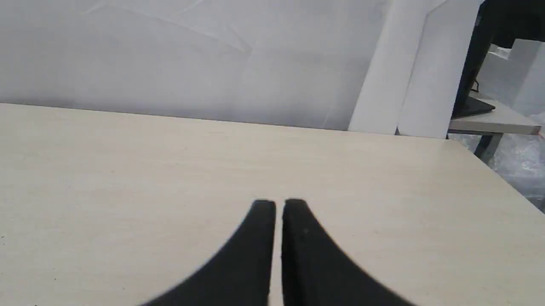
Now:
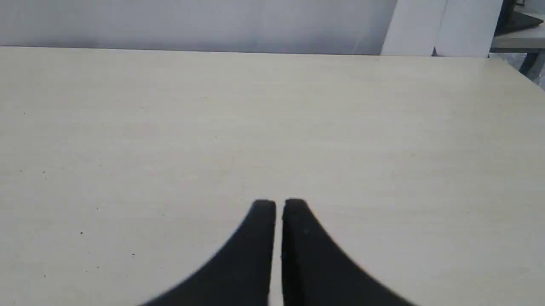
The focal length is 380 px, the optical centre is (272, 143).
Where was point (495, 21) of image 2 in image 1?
[451, 106]
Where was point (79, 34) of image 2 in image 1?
[59, 91]
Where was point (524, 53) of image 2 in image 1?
[479, 136]
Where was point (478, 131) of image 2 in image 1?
[436, 209]
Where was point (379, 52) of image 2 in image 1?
[346, 128]
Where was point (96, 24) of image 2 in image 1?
[77, 83]
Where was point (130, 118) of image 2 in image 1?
[101, 179]
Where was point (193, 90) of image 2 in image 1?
[167, 154]
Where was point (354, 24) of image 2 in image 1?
[324, 100]
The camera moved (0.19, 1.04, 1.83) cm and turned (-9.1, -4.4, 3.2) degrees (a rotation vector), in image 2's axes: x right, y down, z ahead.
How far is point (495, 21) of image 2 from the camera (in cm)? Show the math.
Same point in image 1: (451, 106)
Lens distortion: small
With the camera's turn undone = (451, 106) rotated by (9.1, 4.4, -3.2) degrees = (490, 29)
Shift in y = 29 - 21 = 8 px, too small to triangulate
Depth by eye ≈ 71.3 cm
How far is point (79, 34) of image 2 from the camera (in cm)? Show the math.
Same point in image 1: (59, 91)
Lens distortion: small
With the camera's turn undone = (59, 91) rotated by (9.1, 4.4, -3.2) degrees = (86, 42)
Shift in y = 42 - 34 = 8 px, too small to triangulate
Depth by eye ≈ 67.1 cm
